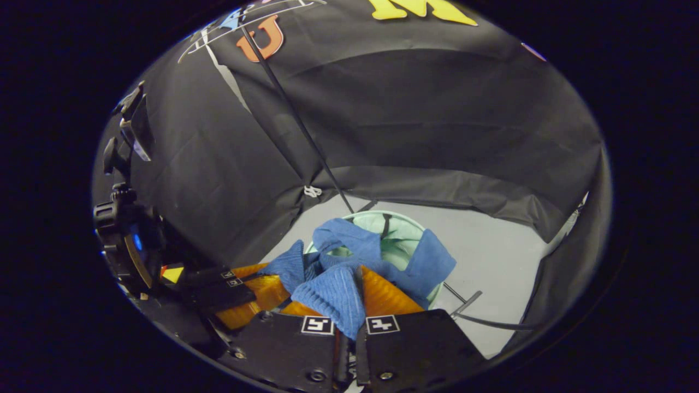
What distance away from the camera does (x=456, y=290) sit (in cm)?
56.3

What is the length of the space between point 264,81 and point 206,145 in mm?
492

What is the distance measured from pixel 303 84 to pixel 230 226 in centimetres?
103.6

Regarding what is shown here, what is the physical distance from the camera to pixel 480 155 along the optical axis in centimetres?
56.5

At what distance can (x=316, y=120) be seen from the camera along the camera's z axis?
0.70m

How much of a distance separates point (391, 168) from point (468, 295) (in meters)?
0.79

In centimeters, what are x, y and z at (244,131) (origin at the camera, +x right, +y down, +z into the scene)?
(-59.0, -43.7, 76.5)

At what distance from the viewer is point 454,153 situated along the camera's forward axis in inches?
24.31

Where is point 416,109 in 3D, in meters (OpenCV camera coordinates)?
(0.230, -0.363, 0.508)

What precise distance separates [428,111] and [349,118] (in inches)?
12.48

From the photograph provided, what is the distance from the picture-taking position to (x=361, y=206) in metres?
1.04

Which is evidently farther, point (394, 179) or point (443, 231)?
point (394, 179)

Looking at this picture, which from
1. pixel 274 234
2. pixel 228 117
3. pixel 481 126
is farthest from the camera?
pixel 274 234

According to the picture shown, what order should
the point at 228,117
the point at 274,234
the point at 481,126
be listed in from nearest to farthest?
the point at 481,126 → the point at 228,117 → the point at 274,234

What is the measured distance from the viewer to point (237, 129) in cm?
73.0

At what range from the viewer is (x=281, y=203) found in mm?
1089

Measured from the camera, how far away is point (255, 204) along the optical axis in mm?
1024

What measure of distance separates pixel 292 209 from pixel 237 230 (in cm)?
43.8

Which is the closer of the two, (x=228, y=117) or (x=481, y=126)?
(x=481, y=126)

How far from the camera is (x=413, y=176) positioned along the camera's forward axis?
86.8 centimetres

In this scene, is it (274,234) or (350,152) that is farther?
(274,234)

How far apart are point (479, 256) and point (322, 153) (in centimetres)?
100.4

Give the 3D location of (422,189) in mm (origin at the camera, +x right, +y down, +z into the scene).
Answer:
(396, -73, 903)
